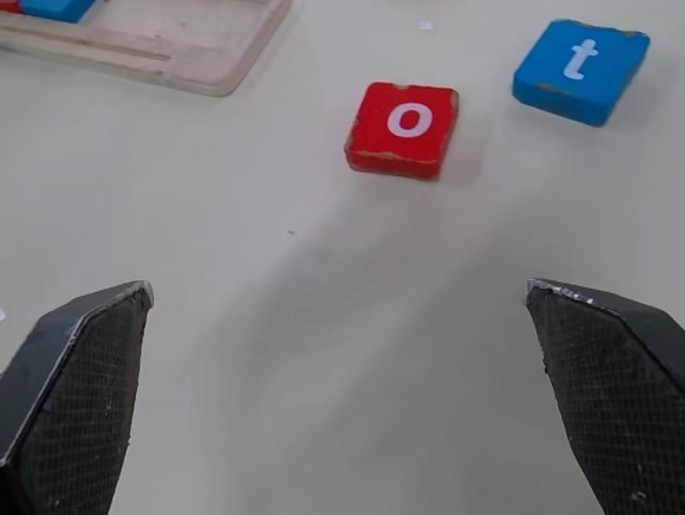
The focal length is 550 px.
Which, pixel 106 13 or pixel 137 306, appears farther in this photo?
pixel 106 13

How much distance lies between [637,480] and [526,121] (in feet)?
0.416

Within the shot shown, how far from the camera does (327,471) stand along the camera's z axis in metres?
0.136

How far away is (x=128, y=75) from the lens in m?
0.220

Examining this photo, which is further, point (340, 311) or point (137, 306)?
point (340, 311)

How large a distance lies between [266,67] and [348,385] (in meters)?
0.130

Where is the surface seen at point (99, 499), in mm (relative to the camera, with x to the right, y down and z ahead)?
(-33, 33, 71)

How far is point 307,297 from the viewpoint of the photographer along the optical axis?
0.161 m

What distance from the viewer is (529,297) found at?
10.6 centimetres

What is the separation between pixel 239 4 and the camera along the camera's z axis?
9.20 inches

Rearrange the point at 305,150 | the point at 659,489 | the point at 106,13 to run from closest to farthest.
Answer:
1. the point at 659,489
2. the point at 305,150
3. the point at 106,13

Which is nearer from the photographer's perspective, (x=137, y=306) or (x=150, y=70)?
(x=137, y=306)

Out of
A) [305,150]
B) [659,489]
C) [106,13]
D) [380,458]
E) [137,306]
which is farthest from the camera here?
[106,13]

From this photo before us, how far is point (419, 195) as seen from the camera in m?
0.171

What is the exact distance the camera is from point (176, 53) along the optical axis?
0.224m

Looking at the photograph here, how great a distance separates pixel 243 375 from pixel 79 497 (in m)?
0.086

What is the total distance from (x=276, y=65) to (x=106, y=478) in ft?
0.569

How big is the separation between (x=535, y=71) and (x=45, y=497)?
0.564 ft

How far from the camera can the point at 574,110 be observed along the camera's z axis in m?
0.171

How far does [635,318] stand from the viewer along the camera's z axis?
0.077 meters

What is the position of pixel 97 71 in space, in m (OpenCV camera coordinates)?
(-0.104, -0.079, 0.225)

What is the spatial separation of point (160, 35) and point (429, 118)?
0.438ft

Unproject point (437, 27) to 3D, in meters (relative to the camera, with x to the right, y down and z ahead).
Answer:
(0.035, -0.085, 0.204)
